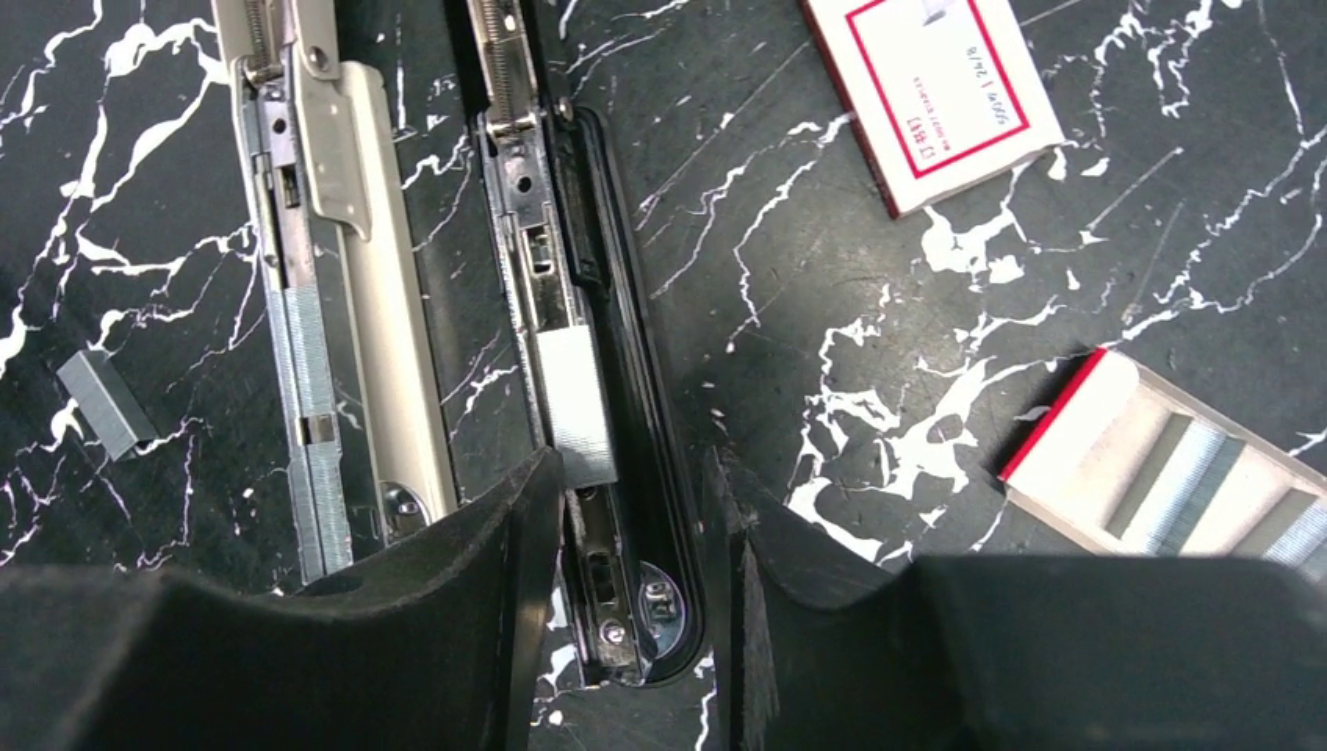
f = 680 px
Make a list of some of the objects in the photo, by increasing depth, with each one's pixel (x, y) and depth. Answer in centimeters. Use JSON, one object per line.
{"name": "silver staple strip", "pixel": [1199, 449], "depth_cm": 15.4}
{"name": "silver staple strip", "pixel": [576, 412], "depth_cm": 15.4}
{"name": "red and white box", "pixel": [945, 97], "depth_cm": 15.4}
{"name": "silver staple strip", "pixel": [1191, 507], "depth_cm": 15.5}
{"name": "red and white box", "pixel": [1097, 441], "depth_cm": 15.5}
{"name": "silver staple strip", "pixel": [323, 459], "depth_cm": 17.2}
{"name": "silver staple strip", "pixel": [309, 351], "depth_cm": 17.2}
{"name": "silver staple strip", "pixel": [102, 396], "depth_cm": 21.5}

